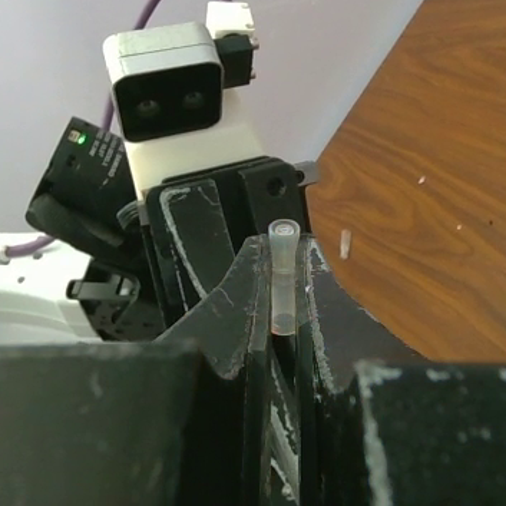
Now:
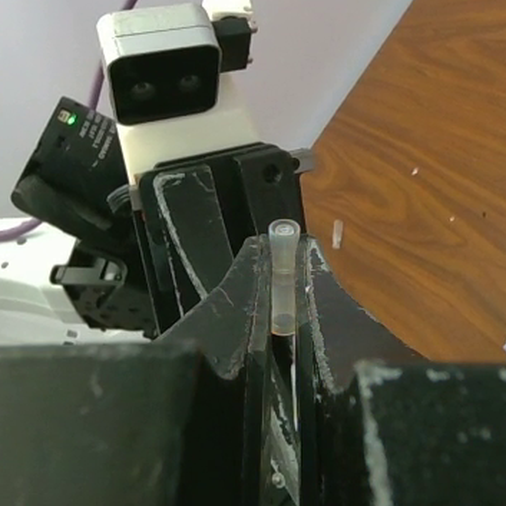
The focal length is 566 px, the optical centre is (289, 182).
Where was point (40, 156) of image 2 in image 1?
[52, 176]
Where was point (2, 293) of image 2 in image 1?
[11, 306]
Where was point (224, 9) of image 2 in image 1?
[226, 27]
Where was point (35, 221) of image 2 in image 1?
[49, 238]
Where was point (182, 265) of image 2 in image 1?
[189, 278]
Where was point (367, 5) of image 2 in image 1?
[372, 15]
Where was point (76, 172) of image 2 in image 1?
[87, 190]
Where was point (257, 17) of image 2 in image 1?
[259, 33]
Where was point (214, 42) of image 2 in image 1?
[216, 59]
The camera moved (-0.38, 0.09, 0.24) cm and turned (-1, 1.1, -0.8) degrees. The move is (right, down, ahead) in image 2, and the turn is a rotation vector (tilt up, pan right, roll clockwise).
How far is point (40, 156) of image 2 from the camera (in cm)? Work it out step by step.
In image 1: (52, 176)
Lens distortion: small
Without the rotation = (52, 176) rotated by (1, -1.1, 0.8) degrees = (39, 163)
Shift in y = 163 − 156 = 7 px, too small to triangulate
Depth by eye ≈ 27.4 cm
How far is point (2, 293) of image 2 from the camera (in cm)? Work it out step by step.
In image 1: (11, 306)
Lens distortion: small
Without the rotation = (11, 306) rotated by (1, -1.1, 0.8) degrees = (-3, 293)
Shift in x = -3 − 2 = -5 px, too small to triangulate
Depth by eye ≈ 35.8 cm
